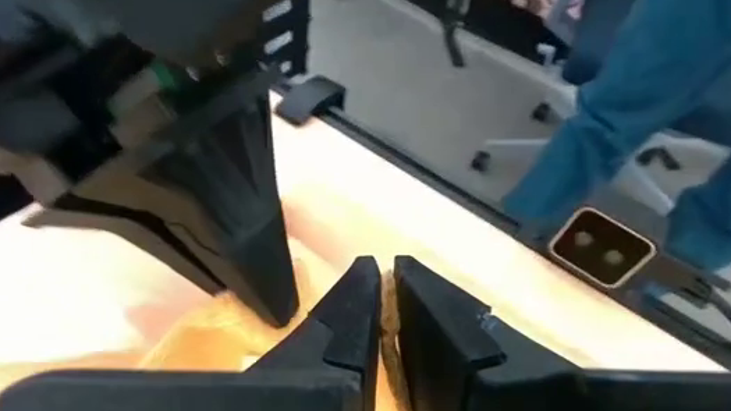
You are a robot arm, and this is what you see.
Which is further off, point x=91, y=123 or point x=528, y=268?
Point x=528, y=268

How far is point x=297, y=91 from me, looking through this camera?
34.4 centimetres

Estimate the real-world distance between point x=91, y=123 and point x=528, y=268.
24.5 centimetres

